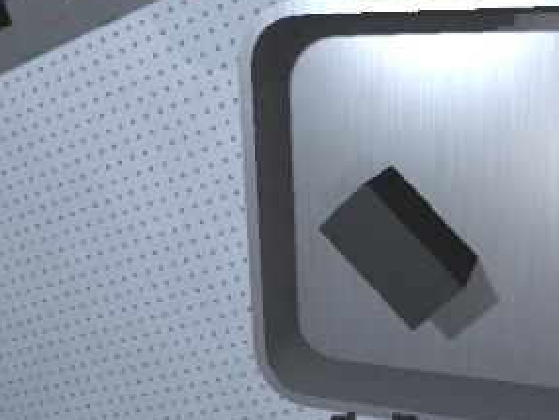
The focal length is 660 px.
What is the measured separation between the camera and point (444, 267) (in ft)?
1.176

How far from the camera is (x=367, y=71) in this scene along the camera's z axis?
41.6 cm

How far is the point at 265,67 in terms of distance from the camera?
0.406m

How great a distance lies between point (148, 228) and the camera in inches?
20.27

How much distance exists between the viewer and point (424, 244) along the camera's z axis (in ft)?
1.191

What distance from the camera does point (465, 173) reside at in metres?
0.404

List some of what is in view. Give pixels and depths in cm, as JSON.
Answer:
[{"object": "bin", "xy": [495, 173], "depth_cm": 39.7}, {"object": "block", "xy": [401, 246], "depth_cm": 36.6}]

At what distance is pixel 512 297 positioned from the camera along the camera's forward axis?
408 mm

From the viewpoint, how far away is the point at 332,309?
463 mm
